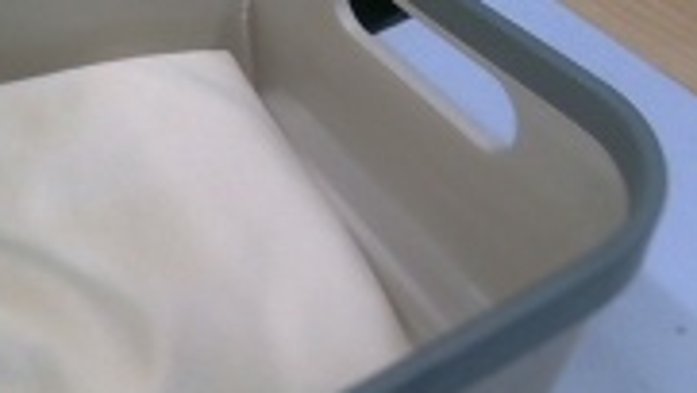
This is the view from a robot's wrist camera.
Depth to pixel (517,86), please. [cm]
20.7 cm

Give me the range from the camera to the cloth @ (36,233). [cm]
22.5 cm

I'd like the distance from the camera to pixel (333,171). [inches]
11.5 in

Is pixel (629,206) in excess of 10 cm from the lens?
yes

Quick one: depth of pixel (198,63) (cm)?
28.1 cm

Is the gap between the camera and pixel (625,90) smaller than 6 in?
no

